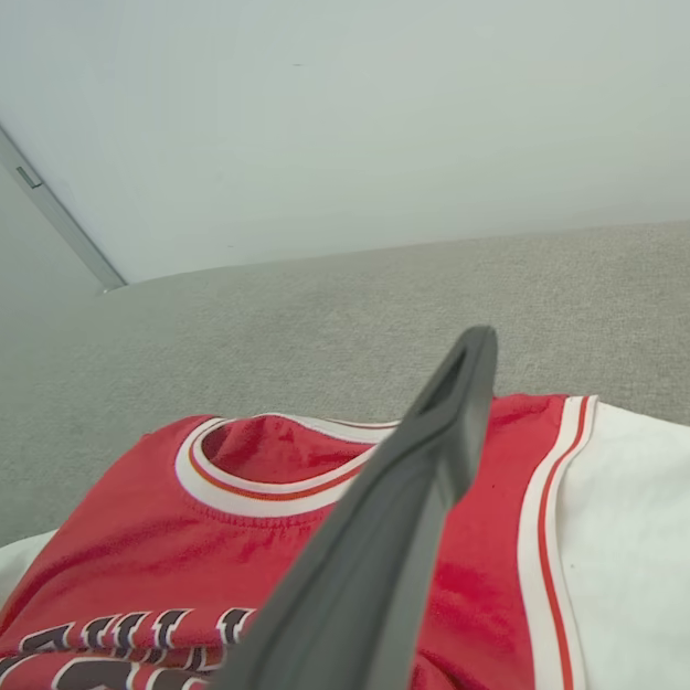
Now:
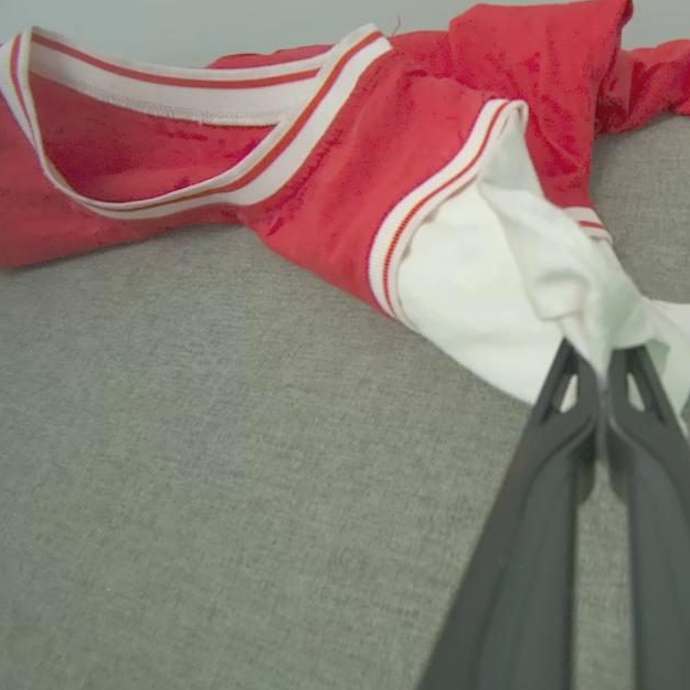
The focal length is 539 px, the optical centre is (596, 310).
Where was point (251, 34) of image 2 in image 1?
[372, 229]
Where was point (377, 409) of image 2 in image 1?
[541, 373]
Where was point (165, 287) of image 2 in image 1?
[394, 340]
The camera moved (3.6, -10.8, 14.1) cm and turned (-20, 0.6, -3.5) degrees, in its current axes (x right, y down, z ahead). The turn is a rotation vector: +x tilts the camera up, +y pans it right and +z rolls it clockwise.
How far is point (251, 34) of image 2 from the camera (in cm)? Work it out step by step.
In image 1: (372, 229)
Lens distortion: too large to triangulate
Depth ≈ 51.9 cm
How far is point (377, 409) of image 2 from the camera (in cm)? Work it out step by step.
In image 1: (541, 373)
Lens distortion: small
With the camera's turn undone = (541, 373) rotated by (20, -0.6, 3.5) degrees = (536, 179)
Shift in y = 179 − 409 = -230 px
Pixels from centre = 179 − 310 = -131 px
Depth = (focal length × move down − pixels from centre × move ahead) ÷ shift = (539 × (-10.8) − (-131) × 14.1) ÷ (-230) = (-5821.2 − (-1847.1)) ÷ (-230) = -3974.1 ÷ (-230) = 17.3 cm
